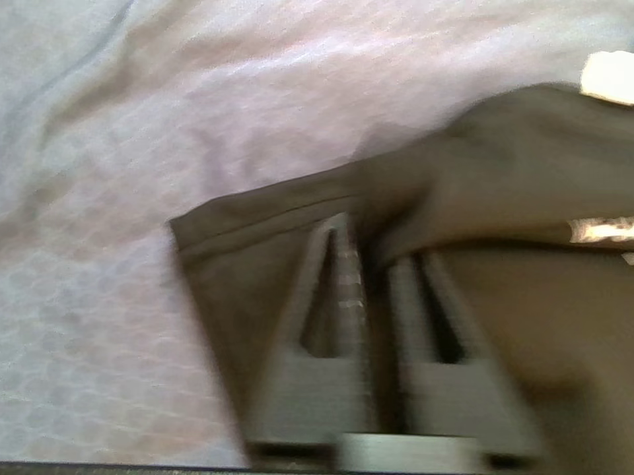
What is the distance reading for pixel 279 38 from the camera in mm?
177

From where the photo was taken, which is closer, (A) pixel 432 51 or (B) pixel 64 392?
(B) pixel 64 392

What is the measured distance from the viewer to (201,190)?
15.9 cm

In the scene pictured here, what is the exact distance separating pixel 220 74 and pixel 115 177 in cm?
5.6

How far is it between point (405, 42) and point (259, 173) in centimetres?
8.9

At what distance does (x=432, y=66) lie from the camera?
187 millimetres

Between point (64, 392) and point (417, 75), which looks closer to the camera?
point (64, 392)

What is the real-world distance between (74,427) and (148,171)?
0.087 m

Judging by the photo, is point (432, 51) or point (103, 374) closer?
point (103, 374)

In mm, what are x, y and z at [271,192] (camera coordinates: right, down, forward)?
(-15, -16, 149)

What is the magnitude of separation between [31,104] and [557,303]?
19.7 centimetres

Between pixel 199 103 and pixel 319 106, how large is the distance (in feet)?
0.153

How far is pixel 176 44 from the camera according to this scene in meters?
0.168

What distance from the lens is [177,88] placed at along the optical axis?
165 millimetres

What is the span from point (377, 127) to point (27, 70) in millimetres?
131

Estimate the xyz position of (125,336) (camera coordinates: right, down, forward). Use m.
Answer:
(-0.063, 0.033, 0.142)

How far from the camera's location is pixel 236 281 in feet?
0.455

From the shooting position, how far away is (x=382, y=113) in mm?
179

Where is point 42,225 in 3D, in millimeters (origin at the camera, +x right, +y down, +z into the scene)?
(-92, -4, 146)

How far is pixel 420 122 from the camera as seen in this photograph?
0.182 m

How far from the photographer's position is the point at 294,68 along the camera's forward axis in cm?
17.6
